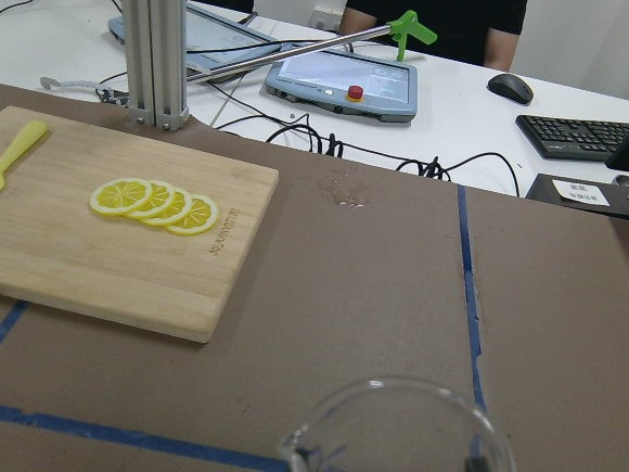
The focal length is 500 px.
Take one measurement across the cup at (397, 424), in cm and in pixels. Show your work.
Real size ~ 15.3 cm
Edges: (302, 424), (491, 424)
Apparent size = 491 - 302 = 189 px
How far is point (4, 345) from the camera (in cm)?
38.8
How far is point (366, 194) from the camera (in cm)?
61.8
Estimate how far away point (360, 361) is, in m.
0.438
